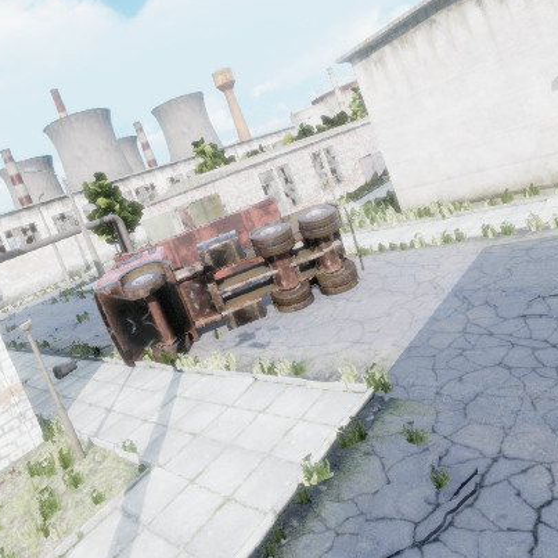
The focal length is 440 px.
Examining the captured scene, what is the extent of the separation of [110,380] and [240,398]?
6054mm

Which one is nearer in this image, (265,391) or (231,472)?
(231,472)

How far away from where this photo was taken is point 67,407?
44.0 ft

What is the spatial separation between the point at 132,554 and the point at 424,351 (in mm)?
6411

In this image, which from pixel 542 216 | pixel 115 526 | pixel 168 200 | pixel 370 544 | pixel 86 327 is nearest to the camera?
pixel 370 544

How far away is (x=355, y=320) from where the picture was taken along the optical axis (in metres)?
12.4

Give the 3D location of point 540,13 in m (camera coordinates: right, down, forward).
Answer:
(9.21, -9.47, 15.59)

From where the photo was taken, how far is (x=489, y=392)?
7.95 m

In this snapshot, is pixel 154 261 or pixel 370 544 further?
pixel 154 261

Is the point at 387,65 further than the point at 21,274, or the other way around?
the point at 21,274

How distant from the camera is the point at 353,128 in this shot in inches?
1510

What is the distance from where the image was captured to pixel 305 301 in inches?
575

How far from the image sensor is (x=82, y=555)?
7.37 meters

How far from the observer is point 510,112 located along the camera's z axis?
17.6 m

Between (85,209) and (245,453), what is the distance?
69.7 metres

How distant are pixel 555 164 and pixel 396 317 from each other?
10.9 metres

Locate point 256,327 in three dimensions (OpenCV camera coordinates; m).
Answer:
(-0.77, 1.45, 14.43)

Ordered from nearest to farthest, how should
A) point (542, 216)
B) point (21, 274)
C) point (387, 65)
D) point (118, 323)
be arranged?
point (118, 323), point (542, 216), point (387, 65), point (21, 274)

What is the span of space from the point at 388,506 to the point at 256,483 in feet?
7.19

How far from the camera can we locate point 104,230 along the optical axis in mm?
37986

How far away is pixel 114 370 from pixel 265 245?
6791mm

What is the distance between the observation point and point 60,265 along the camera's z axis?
154 feet

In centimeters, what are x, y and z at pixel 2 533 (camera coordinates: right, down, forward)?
(-524, 473, 857)
